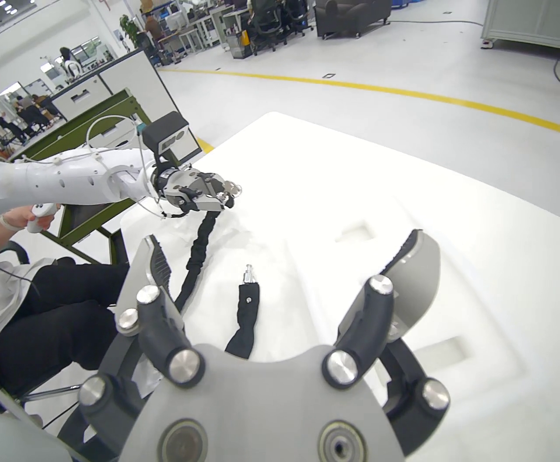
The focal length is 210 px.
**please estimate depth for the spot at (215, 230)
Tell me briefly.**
45.7 centimetres or so.

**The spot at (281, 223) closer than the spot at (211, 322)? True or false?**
False.

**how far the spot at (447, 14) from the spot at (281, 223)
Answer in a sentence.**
It's about 441.5 centimetres.

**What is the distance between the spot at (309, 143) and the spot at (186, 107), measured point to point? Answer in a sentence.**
I'd say 330.1 centimetres.

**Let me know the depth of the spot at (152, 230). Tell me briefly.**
Roughly 51.9 centimetres.

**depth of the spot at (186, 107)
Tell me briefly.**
Close to 310.9 centimetres.

